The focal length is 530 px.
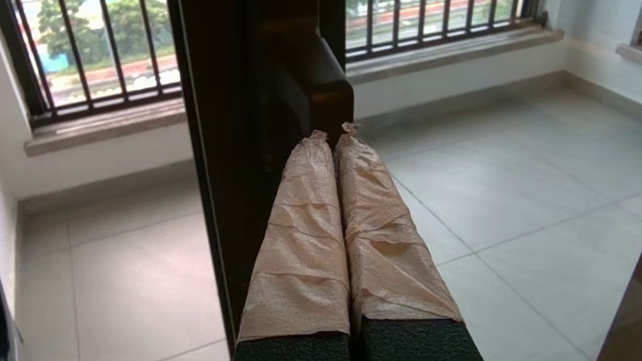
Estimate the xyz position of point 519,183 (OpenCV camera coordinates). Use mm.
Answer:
(763, 11, 2111)

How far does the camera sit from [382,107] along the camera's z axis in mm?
2368

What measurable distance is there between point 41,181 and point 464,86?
1.877 meters

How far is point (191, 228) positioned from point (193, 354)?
1.802 feet

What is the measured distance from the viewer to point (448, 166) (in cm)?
220.1

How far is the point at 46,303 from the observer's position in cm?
156.4

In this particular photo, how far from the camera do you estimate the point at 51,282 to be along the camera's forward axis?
5.361 ft

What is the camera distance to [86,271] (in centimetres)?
168.2

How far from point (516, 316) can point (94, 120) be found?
1576mm

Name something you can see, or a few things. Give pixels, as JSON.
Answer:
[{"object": "handle", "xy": [311, 84]}]

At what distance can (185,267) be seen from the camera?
1.701m

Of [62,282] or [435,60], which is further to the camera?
[435,60]

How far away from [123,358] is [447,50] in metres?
1.893

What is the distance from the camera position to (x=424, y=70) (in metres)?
2.387

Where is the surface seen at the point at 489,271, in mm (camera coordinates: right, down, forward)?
(527, 287, 1710)

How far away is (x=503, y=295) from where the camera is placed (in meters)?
1.623

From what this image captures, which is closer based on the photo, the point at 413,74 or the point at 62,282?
the point at 62,282
